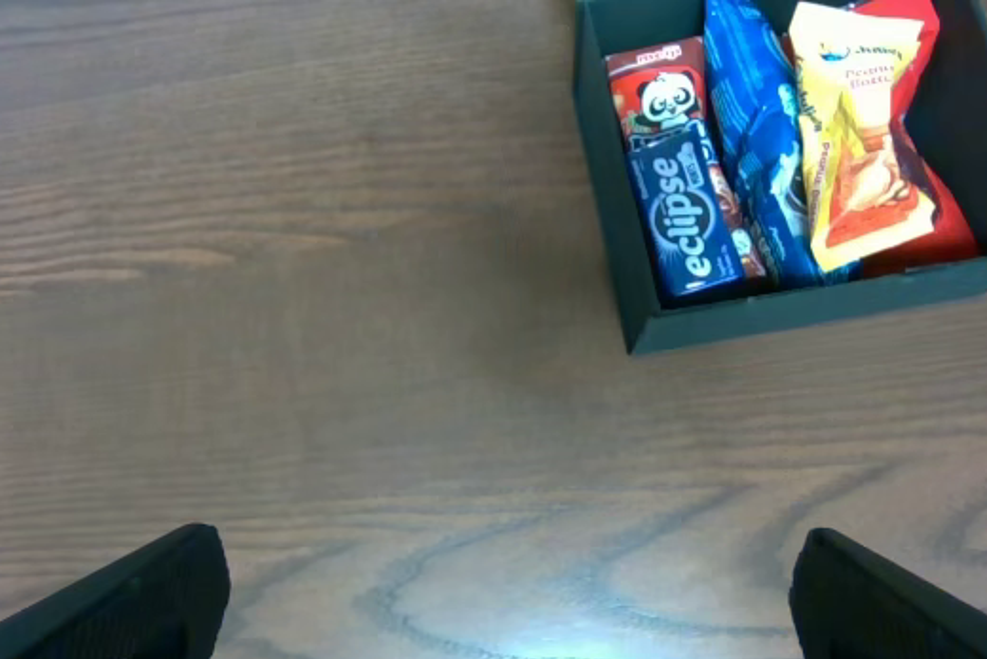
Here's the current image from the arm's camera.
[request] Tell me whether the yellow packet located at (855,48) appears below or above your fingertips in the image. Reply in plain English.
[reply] In the image, the yellow packet located at (855,48) is above the fingertips.
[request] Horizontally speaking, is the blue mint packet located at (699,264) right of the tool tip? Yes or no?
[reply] yes
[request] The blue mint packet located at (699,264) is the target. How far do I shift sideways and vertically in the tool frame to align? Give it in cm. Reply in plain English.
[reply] Move the gripper 9.4 centimeters right and 2.4 centimeters down.
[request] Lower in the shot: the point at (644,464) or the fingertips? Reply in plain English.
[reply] In the shot, the fingertips appear lower than the point at (644,464).
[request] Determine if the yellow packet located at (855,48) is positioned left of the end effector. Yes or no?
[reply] no
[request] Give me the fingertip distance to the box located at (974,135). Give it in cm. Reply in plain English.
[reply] Looks like 36.7 centimeters.
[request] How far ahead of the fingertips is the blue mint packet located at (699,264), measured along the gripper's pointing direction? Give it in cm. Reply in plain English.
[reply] 21.2 centimeters or so.
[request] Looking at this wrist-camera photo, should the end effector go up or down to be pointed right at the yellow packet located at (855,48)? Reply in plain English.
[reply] Up, toward the yellow packet located at (855,48).
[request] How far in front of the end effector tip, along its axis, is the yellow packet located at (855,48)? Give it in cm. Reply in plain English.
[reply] Around 24.8 centimeters to go.
